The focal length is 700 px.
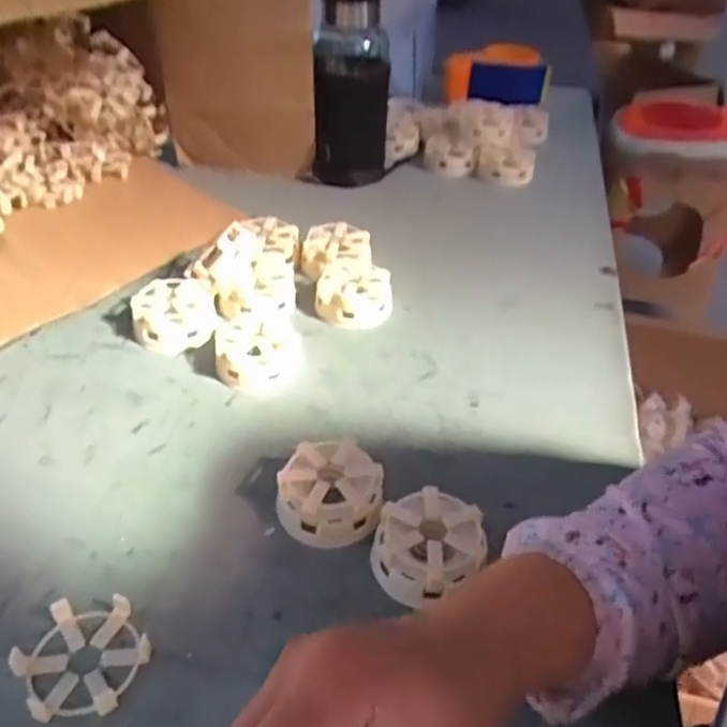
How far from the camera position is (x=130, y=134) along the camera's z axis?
2.673 ft

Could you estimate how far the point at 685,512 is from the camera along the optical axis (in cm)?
34.8

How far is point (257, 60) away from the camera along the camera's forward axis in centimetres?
75.3

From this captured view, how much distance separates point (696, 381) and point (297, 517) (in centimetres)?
102.2

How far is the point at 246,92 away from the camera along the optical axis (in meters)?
0.786

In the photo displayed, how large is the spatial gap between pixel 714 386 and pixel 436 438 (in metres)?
0.931

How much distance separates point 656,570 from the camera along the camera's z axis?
325mm

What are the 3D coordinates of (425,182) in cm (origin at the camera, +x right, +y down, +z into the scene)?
(7.8, -22.8, 88.0)

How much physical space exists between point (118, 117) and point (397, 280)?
0.377 m

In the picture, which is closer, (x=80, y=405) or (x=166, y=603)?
(x=166, y=603)

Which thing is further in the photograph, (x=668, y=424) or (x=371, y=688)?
(x=668, y=424)

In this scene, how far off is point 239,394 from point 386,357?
0.404 feet

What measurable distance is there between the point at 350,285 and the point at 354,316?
27mm

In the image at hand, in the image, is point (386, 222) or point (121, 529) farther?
point (386, 222)

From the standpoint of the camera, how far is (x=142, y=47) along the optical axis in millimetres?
769

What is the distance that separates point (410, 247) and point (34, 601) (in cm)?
62.0

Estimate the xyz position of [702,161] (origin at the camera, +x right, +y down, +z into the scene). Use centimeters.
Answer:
(83.6, -49.8, 172.1)

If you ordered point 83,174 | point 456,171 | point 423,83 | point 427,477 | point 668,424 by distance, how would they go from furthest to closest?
1. point 668,424
2. point 423,83
3. point 456,171
4. point 83,174
5. point 427,477

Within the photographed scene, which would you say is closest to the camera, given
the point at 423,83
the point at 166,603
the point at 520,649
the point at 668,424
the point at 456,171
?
the point at 520,649

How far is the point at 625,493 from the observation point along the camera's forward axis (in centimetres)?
36.6

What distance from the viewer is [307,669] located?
0.232m

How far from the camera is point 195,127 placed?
82.6cm

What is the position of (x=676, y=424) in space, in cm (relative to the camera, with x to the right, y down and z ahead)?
(53.4, 10.4, 119.4)
